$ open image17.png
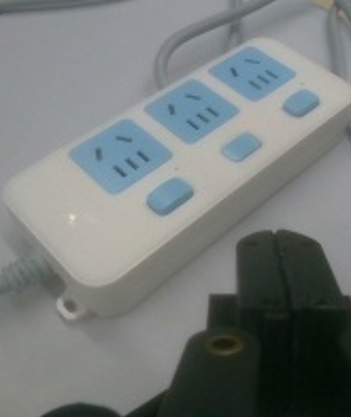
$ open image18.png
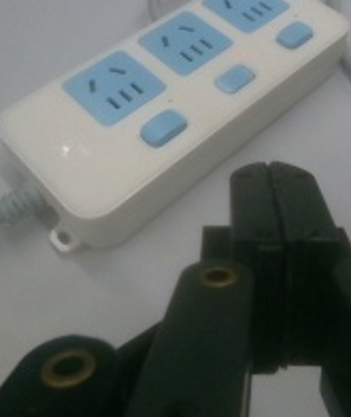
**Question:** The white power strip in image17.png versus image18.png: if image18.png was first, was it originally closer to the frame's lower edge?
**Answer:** no

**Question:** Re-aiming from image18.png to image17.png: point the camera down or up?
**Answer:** up

